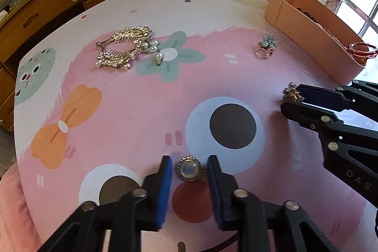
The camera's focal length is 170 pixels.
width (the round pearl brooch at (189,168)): 2 cm
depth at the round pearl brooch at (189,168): 13 cm
